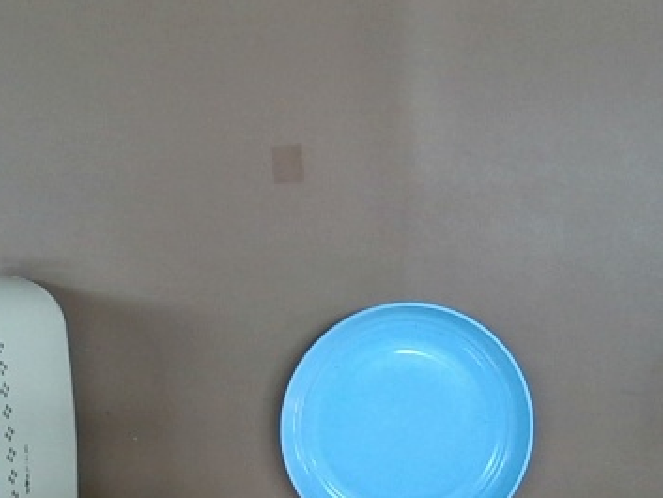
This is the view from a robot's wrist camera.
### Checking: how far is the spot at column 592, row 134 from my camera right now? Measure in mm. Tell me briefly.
Depth: 601 mm.

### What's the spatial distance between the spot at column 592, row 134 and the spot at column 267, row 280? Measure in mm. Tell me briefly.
Best guess: 286 mm.

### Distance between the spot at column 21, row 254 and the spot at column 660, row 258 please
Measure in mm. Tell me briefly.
About 512 mm.

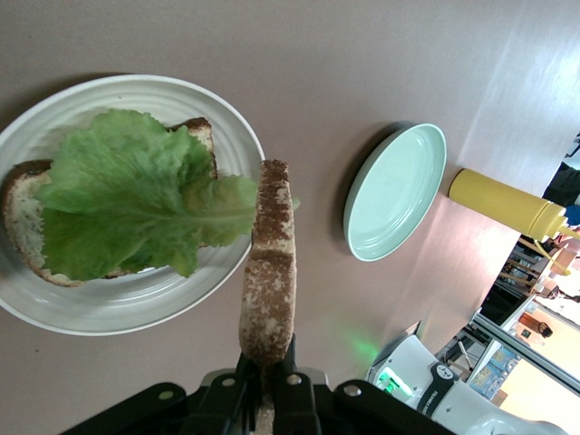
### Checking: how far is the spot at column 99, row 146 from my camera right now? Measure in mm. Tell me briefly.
Depth: 208 mm.

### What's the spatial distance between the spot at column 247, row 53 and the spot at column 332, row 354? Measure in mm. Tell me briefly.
Best guess: 535 mm.

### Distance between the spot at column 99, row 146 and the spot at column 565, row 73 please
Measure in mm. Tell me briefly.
About 920 mm.

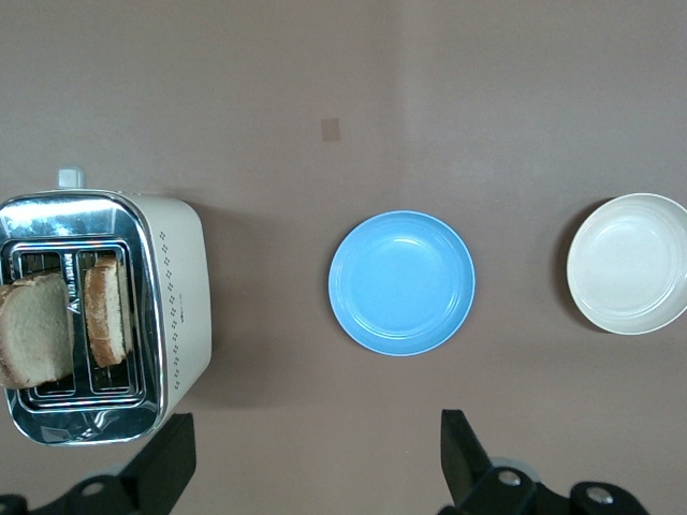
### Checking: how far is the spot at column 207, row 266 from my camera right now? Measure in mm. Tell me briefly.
Depth: 568 mm.

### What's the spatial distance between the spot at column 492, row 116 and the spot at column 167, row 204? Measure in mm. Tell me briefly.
Best guess: 432 mm.

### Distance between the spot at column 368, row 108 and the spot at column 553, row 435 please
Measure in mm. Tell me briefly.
About 545 mm.

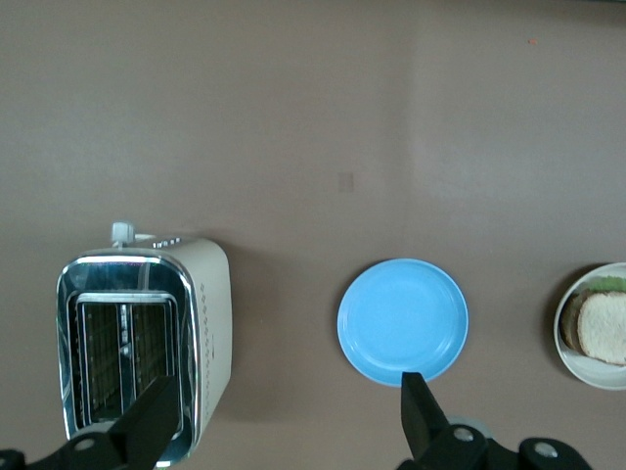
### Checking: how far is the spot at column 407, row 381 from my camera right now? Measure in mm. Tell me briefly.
Depth: 141 mm.

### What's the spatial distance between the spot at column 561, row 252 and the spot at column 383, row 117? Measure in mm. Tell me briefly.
Best guess: 346 mm.

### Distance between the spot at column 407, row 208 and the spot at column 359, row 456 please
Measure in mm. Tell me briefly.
About 411 mm.

